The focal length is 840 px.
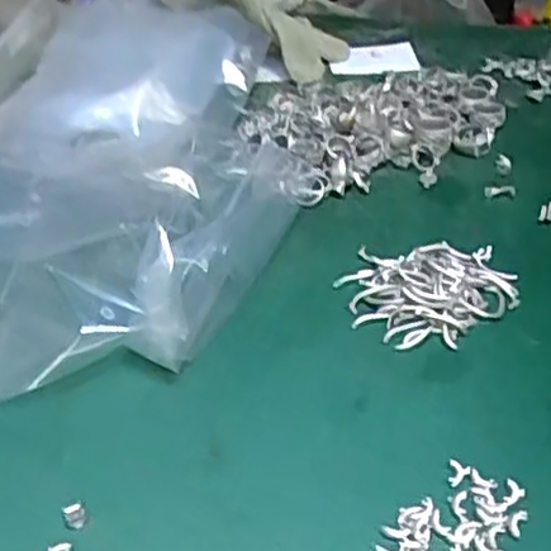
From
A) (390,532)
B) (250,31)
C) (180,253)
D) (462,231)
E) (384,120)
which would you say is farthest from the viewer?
(250,31)

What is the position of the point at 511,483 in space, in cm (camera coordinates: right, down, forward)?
(10.8, 9.5, 37.4)

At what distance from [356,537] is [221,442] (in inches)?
3.39

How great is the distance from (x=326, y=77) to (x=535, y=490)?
1.447 feet

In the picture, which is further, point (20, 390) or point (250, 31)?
point (250, 31)

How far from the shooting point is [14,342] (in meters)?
0.468

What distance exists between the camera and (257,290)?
0.501 m

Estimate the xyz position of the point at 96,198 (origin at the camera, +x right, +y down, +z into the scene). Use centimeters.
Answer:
(-11.6, -5.0, 56.0)

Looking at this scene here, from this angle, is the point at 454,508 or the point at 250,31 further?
the point at 250,31

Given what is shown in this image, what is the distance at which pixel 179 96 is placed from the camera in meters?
0.663

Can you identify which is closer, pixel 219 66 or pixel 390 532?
pixel 390 532

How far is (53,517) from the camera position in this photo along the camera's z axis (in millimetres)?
377

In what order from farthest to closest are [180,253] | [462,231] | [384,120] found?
[384,120] → [462,231] → [180,253]

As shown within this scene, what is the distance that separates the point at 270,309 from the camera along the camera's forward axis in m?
0.486

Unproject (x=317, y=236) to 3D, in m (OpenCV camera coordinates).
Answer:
(0.028, -0.025, 0.551)

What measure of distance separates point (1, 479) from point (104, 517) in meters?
0.059

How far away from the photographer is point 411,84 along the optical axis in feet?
2.253

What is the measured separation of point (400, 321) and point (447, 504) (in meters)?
0.124

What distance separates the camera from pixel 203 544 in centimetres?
36.4

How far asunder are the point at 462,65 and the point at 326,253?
0.888ft

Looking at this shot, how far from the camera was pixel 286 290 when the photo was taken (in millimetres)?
501

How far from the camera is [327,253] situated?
21.11 inches

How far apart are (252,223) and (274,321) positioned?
0.086 m
